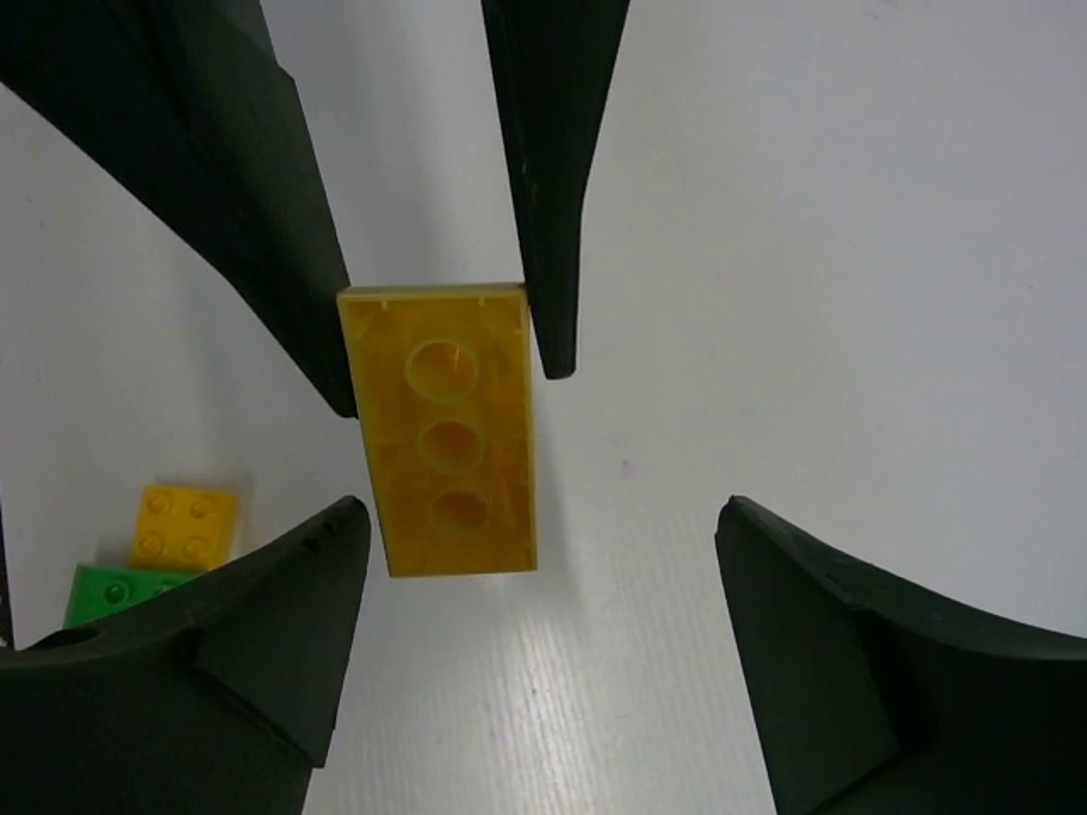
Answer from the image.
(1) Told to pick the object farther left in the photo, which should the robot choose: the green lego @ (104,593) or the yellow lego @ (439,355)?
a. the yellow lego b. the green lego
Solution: b.
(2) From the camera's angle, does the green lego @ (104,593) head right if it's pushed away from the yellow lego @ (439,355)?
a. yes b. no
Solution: b.
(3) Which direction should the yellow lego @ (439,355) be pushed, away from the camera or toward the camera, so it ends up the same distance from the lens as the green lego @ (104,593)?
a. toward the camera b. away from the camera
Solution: b.
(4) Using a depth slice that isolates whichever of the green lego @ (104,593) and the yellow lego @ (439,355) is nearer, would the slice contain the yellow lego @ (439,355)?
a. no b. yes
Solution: b.
